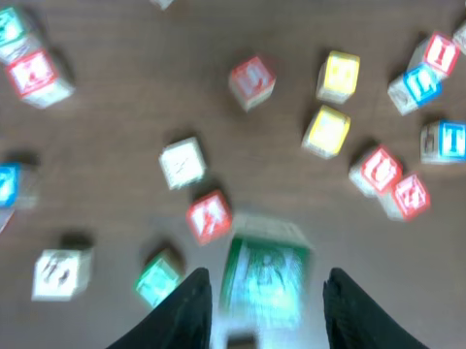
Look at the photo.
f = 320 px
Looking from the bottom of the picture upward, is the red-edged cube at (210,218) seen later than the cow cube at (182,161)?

no

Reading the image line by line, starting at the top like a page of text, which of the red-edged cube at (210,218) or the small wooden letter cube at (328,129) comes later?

the red-edged cube

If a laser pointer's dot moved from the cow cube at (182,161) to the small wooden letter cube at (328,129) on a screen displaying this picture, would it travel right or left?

right

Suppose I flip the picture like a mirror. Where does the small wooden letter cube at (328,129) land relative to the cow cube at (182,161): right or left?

left

